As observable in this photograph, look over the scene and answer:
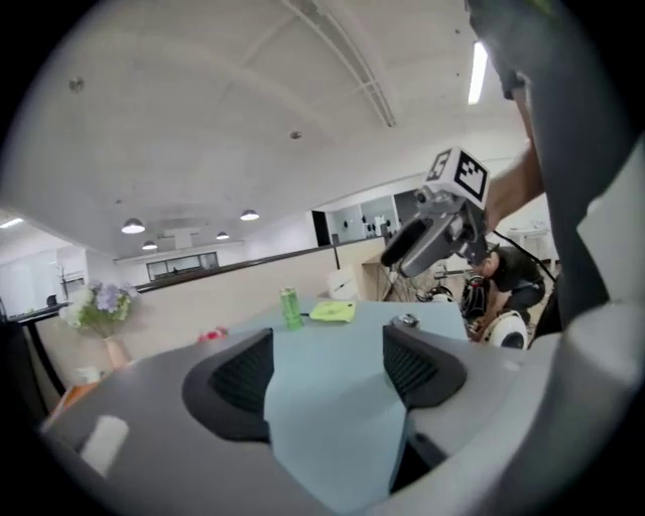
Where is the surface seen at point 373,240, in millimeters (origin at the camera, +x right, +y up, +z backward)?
(791, 246, -2223)

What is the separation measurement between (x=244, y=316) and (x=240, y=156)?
414.4 cm

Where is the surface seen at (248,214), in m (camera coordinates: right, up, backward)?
(-2.246, 1.306, -4.303)

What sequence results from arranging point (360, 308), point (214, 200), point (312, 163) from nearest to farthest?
point (360, 308), point (312, 163), point (214, 200)

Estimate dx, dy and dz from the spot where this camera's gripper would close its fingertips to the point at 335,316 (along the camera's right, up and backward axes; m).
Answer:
(0.039, -0.155, -0.387)

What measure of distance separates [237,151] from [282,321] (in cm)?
413.4

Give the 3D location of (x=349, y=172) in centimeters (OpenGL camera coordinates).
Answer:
(68.8, 207.6, -343.2)

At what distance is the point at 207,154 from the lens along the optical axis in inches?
104.80

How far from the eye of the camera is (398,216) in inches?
179.94

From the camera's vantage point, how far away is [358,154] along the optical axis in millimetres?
3189

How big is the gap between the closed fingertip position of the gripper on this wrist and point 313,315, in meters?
0.451

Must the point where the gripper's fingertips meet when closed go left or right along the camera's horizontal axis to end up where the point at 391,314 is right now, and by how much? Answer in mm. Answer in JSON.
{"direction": "right", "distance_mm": 234}

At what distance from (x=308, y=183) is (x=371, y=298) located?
367.4 cm

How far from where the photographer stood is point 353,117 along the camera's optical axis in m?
2.573

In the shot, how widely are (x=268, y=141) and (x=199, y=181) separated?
2490 millimetres

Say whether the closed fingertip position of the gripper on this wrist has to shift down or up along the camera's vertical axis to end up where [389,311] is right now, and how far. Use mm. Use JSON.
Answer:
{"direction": "down", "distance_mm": 146}

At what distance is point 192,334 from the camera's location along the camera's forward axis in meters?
0.464

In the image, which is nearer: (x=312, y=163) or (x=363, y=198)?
(x=312, y=163)

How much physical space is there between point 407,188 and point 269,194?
4.817 metres

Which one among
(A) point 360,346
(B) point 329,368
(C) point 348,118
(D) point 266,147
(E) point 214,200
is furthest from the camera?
(E) point 214,200

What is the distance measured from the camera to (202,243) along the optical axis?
5.537m

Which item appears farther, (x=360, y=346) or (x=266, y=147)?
(x=266, y=147)

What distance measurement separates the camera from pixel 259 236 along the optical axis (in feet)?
20.054

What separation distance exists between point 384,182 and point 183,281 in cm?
363.7

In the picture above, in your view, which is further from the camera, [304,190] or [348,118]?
[304,190]

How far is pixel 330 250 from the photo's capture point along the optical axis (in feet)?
4.215

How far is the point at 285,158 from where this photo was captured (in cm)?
372.9
